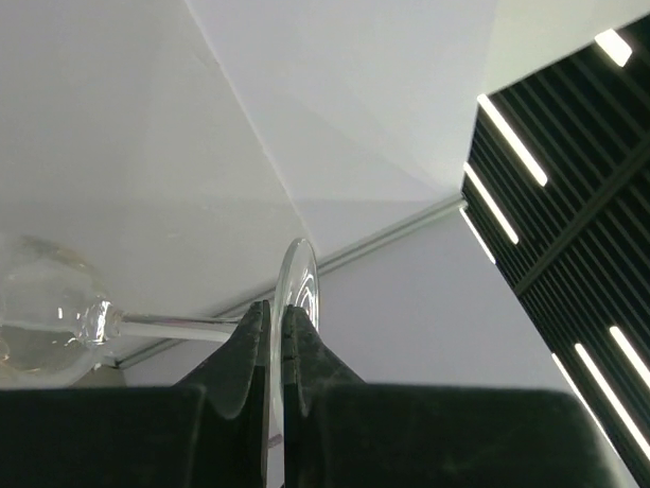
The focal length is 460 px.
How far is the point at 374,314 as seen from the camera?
1083 mm

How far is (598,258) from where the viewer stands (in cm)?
280.4

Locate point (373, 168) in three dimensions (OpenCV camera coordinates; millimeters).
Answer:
(85, -136, 839)

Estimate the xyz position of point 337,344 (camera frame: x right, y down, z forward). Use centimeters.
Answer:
(2.7, 23.4, 107.5)

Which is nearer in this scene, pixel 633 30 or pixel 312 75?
pixel 312 75

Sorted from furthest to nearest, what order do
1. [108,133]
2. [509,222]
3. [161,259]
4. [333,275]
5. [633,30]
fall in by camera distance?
[509,222] → [633,30] → [333,275] → [161,259] → [108,133]

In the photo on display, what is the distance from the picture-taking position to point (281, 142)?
656 mm

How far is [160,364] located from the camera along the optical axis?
3.714 feet

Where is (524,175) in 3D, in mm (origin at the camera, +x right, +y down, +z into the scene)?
(1283, -443, 3099)

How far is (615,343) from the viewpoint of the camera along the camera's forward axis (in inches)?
119.48

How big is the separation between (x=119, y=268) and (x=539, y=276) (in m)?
3.411

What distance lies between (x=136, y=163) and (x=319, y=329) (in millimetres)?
658

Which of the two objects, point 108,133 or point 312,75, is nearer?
point 108,133

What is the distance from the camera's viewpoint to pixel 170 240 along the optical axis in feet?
2.448

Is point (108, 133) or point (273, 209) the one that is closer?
point (108, 133)

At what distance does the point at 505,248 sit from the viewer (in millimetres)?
3759

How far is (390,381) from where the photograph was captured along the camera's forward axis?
1029 mm

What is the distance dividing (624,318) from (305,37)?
299.7cm

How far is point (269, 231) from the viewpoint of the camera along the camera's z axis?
87.3 cm

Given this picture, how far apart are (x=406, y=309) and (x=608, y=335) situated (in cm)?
258.7

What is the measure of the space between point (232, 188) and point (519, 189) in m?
2.956

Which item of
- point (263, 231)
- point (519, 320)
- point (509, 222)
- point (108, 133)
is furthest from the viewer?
point (509, 222)

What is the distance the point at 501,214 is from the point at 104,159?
11.488 feet
